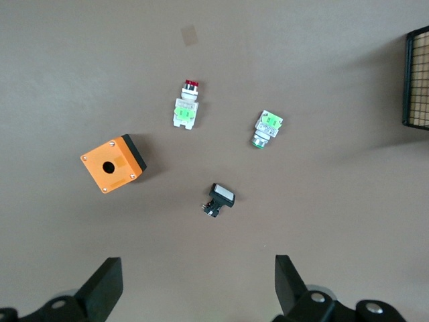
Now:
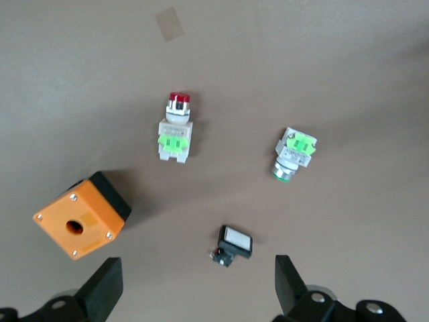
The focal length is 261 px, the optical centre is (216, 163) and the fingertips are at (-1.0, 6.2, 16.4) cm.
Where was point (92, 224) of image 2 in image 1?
[121, 165]
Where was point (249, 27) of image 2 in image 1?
[241, 41]
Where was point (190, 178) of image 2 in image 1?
[193, 143]
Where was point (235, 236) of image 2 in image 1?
[222, 190]
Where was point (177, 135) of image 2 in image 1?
[187, 108]
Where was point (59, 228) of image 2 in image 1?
[98, 167]
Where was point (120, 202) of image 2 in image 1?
[140, 158]
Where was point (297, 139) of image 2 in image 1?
[269, 117]
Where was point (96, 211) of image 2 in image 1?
[125, 156]
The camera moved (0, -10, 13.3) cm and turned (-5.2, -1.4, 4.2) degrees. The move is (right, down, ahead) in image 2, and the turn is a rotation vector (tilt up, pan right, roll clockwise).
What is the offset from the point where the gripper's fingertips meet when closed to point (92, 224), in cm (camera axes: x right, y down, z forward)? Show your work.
In image 1: (121, 165)
Lens distortion: small
With the camera's turn undone = (121, 165) rotated by (5.2, 1.4, -4.2) degrees = (127, 148)
Disparity in y = 148 − 224 = -76 px
Pixels from centre = 148 − 163 = -15 px
Depth = (focal length × move down − pixels from centre × move ahead) / disparity = (261 × (-10) − (-15) × 13.3) / (-76) = (-2610 − (-199.5)) / (-76) = -2410.5 / (-76) = 31.7 cm
Right of the camera ≈ -15.3 cm
Down from the camera ≈ 7.4 cm
From the fingertips = (right, down, depth) − fingertips = (-15.3, 7.4, 31.7) − (-1.0, 6.2, 16.4) = (-14.3, 1.2, 15.3) cm
Between the fingers? no
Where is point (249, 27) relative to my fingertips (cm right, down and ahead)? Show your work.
In image 1: (241, 41)
Lens distortion: small, but the point shifts too little to triangulate reliably
Depth by eye ≈ 28.7 cm
Right of the camera ≈ 3.6 cm
Down from the camera ≈ -15.2 cm
From the fingertips = (right, down, depth) − fingertips = (3.6, -15.2, 28.7) − (-1.0, 6.2, 16.4) = (4.6, -21.4, 12.3) cm
Between the fingers? no
